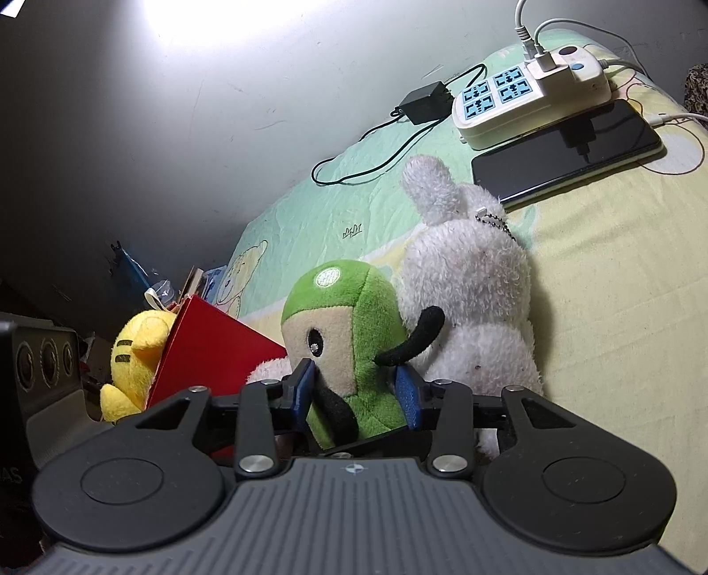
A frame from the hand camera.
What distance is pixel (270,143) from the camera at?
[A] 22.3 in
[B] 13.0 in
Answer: A
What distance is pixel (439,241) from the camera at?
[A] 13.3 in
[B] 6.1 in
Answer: B
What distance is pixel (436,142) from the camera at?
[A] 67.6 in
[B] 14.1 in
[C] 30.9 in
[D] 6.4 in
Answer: B
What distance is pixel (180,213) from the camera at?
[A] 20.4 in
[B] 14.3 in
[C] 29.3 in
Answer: C
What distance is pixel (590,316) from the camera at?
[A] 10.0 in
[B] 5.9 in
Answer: B
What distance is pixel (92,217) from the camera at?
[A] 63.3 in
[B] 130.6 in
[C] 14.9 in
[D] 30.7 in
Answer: D
